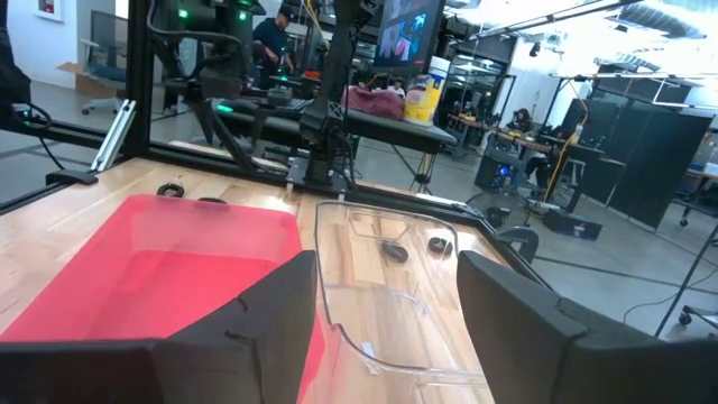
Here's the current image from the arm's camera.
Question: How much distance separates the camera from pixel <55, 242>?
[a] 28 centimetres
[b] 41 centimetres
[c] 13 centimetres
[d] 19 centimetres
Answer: [b] 41 centimetres

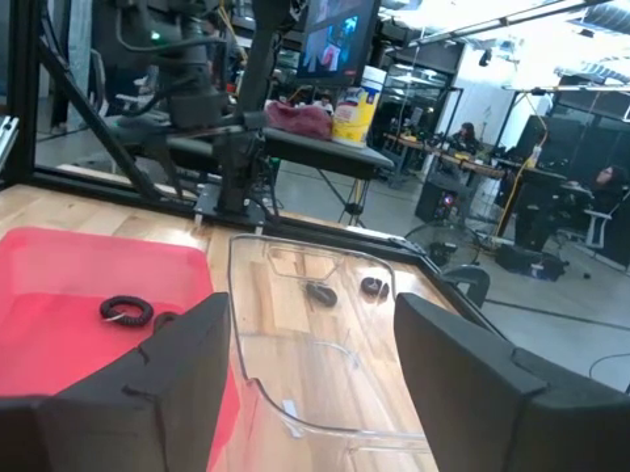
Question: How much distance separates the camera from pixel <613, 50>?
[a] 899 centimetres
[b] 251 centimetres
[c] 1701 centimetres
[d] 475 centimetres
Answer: [d] 475 centimetres

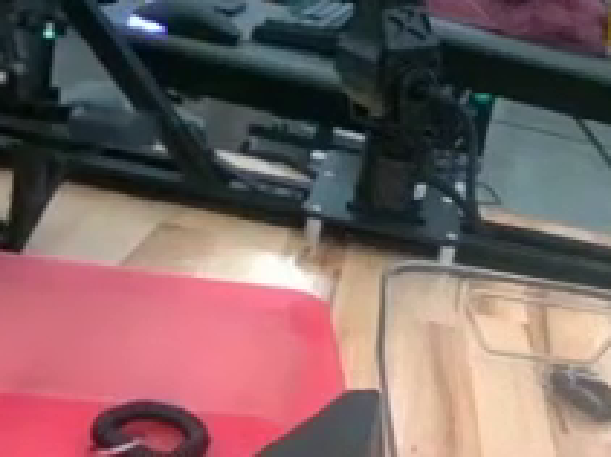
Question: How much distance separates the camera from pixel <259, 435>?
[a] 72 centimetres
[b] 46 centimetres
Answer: [b] 46 centimetres

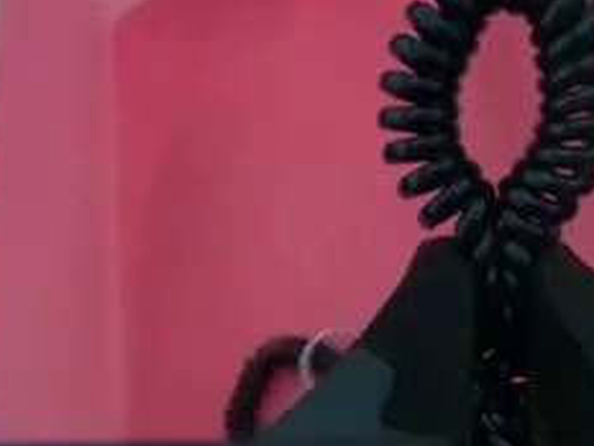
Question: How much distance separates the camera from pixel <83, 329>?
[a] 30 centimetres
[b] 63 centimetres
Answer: [a] 30 centimetres

